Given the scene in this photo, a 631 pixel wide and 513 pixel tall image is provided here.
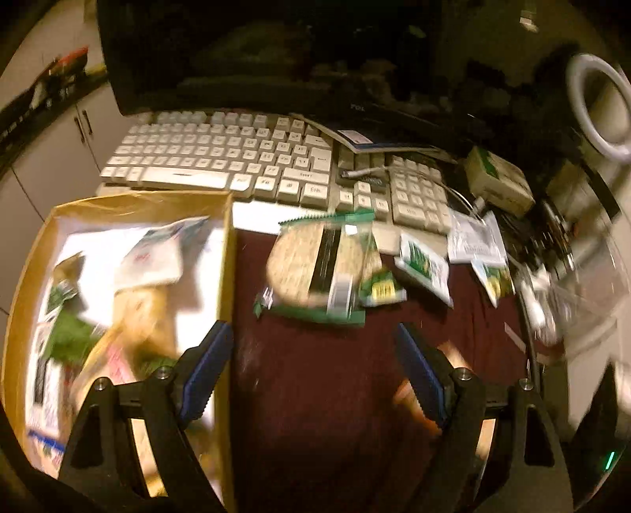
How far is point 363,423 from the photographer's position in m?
0.14

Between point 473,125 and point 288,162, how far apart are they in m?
0.26

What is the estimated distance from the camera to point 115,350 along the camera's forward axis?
0.10 meters

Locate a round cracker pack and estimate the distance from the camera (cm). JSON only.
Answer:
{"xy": [311, 264], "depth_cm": 17.5}

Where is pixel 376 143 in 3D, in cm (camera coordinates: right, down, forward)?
(7.0, -12.8, 23.7)

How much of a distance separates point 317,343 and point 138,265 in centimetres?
14.3

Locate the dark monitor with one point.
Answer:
(276, 51)

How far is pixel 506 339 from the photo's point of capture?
0.19 m

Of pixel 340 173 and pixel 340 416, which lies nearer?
pixel 340 416

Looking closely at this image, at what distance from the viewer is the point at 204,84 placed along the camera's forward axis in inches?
8.57

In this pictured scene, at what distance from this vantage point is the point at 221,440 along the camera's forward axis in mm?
100

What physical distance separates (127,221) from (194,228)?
3.39 inches

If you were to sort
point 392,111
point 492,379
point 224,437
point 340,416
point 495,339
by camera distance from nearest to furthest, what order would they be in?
point 224,437 < point 340,416 < point 492,379 < point 495,339 < point 392,111

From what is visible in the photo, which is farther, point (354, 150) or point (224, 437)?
point (354, 150)

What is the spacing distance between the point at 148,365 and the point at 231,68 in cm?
30.1

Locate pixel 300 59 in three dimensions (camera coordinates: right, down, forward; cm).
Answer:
(-1.4, -22.1, 19.8)

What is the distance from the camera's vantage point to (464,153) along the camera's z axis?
27.9 cm

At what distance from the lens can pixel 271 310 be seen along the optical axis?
0.589ft

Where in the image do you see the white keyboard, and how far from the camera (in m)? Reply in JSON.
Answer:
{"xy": [221, 154], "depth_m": 0.225}

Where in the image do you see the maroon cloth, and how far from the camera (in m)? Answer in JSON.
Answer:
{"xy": [315, 375], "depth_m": 0.158}

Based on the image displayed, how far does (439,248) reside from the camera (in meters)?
0.24
